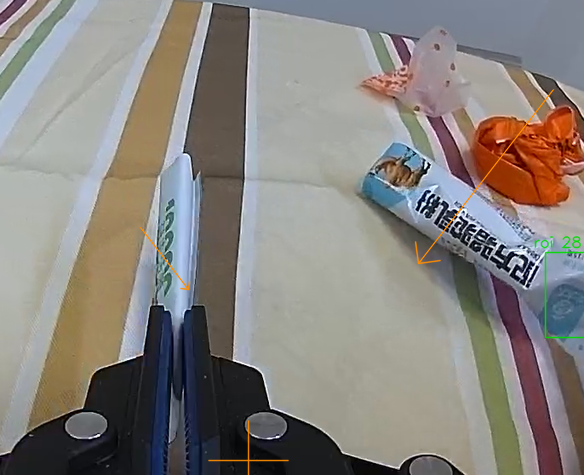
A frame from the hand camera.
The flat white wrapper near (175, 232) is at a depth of 143 millimeters.
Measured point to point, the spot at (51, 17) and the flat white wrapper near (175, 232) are 284 millimeters apart.
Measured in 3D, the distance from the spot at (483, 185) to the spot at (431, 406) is 146 millimeters.
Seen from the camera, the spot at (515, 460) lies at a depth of 170 millimeters.
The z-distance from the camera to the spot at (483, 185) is 282 millimeters.
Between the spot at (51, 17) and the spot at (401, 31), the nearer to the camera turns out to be the spot at (51, 17).
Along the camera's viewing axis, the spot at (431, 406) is 180 millimeters out.
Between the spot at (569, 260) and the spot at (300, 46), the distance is 247 millimeters.
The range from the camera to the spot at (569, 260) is 186 millimeters.
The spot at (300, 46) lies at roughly 358 millimeters from the camera.
